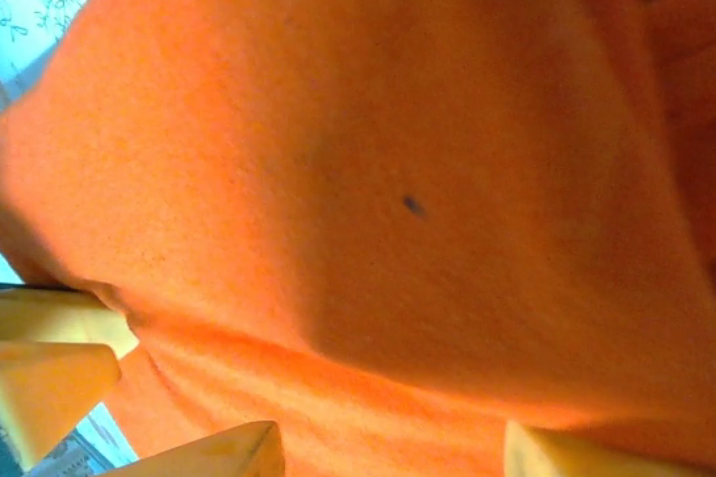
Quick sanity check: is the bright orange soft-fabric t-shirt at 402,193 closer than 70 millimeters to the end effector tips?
yep
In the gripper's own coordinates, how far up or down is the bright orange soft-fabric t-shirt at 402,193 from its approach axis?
up: 45 millimeters
